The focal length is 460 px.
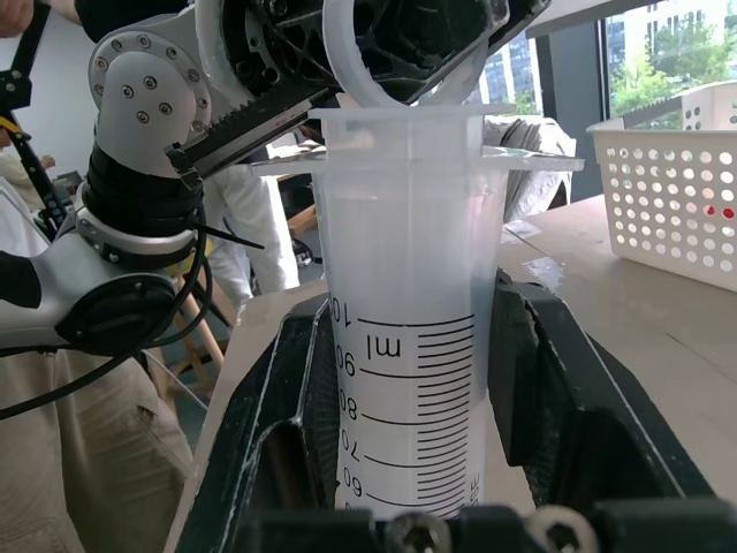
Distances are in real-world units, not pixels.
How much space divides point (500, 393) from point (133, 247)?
0.757 feet

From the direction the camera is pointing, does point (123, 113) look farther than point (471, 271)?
Yes

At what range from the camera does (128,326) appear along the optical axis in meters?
0.271

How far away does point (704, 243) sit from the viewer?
351mm

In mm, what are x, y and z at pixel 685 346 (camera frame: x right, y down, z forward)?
(223, 48, 310)

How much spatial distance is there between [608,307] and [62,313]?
394mm

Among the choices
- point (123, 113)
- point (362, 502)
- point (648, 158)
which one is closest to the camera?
point (362, 502)

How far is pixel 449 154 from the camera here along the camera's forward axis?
0.071 meters

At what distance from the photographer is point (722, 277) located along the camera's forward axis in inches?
13.70

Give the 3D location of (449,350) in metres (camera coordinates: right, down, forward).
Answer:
(0.015, 0.013, 0.079)

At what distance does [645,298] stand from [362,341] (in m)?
0.371

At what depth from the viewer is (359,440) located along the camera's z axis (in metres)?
0.088

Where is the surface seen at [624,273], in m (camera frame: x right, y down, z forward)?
(0.241, -0.002, 0.416)

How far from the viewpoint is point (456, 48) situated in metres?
0.081

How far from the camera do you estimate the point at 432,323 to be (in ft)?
0.252

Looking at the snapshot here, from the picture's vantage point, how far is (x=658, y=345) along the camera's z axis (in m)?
0.318

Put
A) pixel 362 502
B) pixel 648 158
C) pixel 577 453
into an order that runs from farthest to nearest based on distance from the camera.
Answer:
pixel 648 158 > pixel 362 502 > pixel 577 453

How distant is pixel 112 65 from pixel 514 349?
8.02 inches

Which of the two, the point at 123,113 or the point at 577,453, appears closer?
the point at 577,453

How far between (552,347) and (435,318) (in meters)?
0.019

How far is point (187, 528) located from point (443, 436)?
0.159ft

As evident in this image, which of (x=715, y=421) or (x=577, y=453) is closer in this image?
(x=577, y=453)

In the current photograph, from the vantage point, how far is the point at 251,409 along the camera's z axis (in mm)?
63
